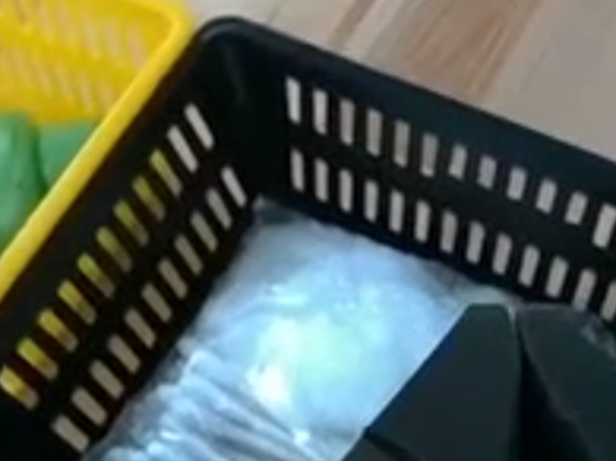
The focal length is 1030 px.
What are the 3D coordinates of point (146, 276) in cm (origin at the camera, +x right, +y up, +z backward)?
(-3.5, -1.0, -23.1)

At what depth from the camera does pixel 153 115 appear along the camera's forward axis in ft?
0.72

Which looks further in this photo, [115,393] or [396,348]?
[115,393]

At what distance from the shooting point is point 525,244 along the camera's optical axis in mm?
227

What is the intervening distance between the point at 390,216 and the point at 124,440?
0.08 metres

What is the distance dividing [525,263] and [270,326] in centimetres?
6.3

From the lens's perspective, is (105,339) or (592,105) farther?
(592,105)

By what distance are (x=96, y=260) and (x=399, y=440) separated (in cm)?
14.9

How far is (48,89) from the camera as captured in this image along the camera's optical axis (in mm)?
275

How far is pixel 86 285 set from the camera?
8.45 inches

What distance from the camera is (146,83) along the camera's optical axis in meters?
0.22

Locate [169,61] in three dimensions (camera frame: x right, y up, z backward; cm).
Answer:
(-2.9, 3.6, -22.1)

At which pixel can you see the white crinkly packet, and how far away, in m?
(266, 361), 0.208 m

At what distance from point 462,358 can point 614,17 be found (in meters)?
0.22

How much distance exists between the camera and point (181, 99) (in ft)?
0.73

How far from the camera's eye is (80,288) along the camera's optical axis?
0.703ft

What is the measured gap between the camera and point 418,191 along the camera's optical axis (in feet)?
0.76

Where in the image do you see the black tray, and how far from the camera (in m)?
(342, 301), 0.216 m
